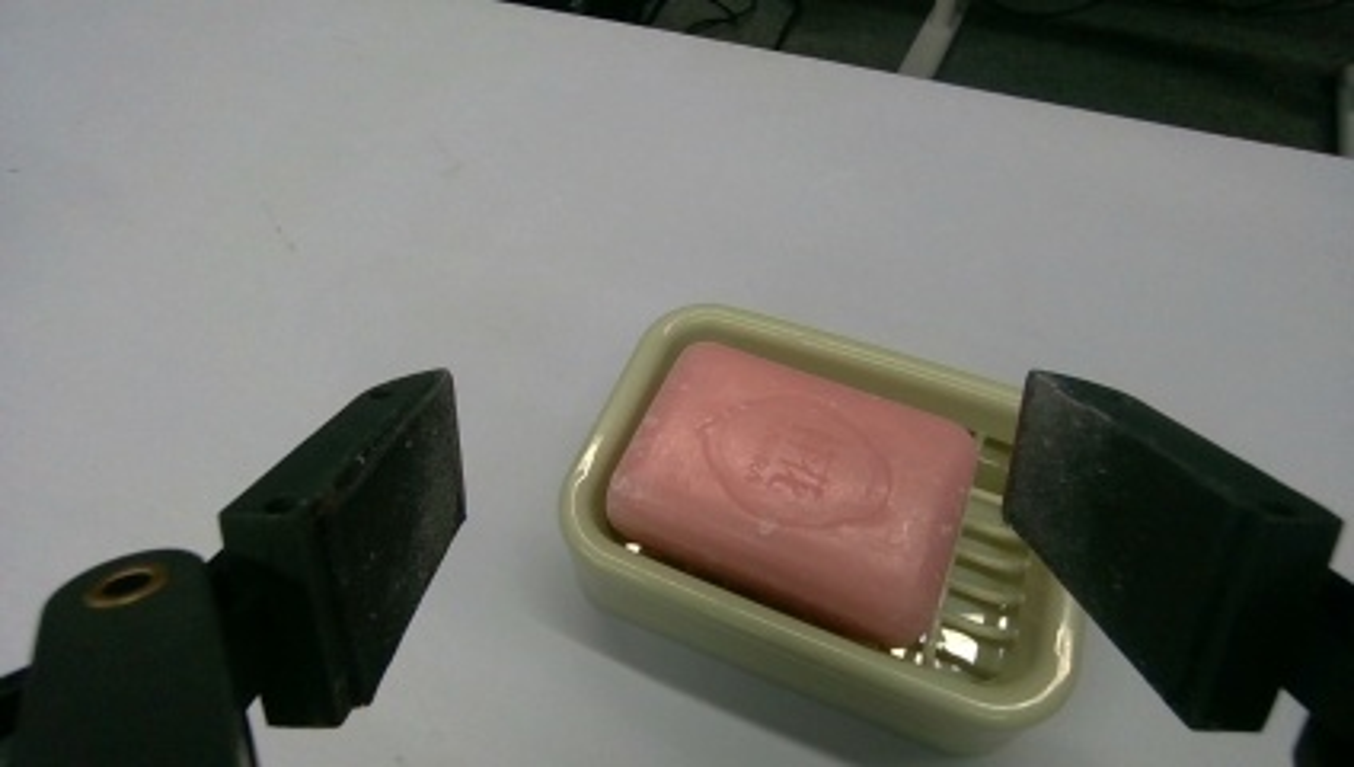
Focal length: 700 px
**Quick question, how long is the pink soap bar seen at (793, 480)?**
7.5 cm

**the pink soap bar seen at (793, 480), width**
5.3 cm

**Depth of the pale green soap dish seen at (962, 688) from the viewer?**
14.3 cm

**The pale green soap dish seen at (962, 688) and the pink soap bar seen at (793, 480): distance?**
5.4 cm

